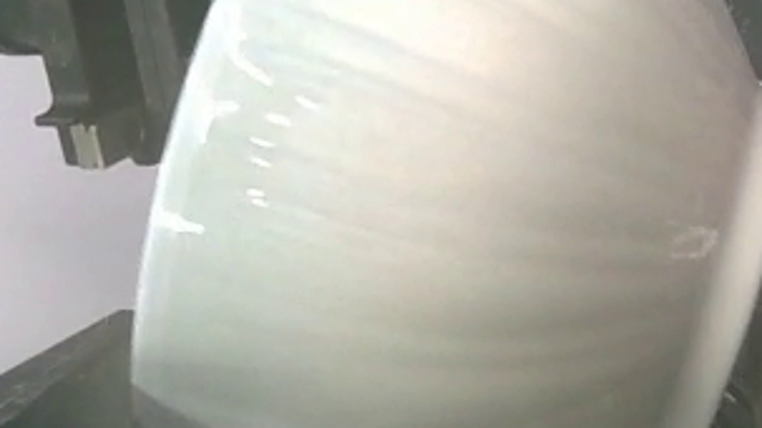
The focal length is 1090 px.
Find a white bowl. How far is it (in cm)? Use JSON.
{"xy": [463, 215], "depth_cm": 11.3}
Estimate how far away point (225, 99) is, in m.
0.112
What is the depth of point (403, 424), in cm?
11.9
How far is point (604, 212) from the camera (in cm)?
12.1
